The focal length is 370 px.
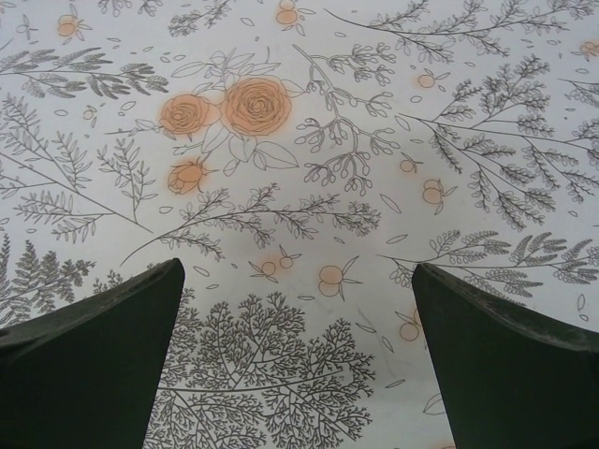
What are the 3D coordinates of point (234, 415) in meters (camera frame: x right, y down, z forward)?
(-0.029, 0.085, 0.161)

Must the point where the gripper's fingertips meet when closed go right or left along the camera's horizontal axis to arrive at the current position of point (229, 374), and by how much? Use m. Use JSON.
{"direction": "left", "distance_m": 0.031}

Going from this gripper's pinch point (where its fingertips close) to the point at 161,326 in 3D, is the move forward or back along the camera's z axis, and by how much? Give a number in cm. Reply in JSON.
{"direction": "back", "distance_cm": 2.2}

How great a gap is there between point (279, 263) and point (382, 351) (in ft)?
0.206

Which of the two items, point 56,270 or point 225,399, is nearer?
point 225,399

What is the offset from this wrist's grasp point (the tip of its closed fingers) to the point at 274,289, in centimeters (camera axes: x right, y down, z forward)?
(-1.1, 1.3, 2.8)

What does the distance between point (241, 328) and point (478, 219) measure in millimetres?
128

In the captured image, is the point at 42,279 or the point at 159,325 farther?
the point at 42,279

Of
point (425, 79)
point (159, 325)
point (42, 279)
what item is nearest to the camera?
point (159, 325)

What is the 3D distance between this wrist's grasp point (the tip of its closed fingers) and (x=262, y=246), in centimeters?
3.9

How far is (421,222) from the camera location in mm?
183

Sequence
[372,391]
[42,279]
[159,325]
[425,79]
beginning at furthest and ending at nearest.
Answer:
[425,79], [42,279], [372,391], [159,325]

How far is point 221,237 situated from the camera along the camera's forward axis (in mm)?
186

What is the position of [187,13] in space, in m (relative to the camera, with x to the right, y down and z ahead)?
(-0.072, -0.132, 0.230)

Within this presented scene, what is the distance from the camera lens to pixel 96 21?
0.232 meters

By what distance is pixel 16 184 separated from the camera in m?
0.200

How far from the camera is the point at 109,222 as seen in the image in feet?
0.626

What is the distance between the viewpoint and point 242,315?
0.174 metres

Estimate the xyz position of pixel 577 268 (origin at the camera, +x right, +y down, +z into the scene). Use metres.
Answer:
(0.131, 0.022, 0.173)

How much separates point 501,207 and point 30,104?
0.270 metres

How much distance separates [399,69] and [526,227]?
0.110 meters

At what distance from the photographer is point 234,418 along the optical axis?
16.1 cm

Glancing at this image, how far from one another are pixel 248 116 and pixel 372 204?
0.085 metres

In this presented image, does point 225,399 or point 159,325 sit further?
point 225,399

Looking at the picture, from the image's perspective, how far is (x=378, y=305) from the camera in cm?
17.2

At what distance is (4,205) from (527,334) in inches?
9.53

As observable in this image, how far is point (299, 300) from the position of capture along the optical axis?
0.573 feet
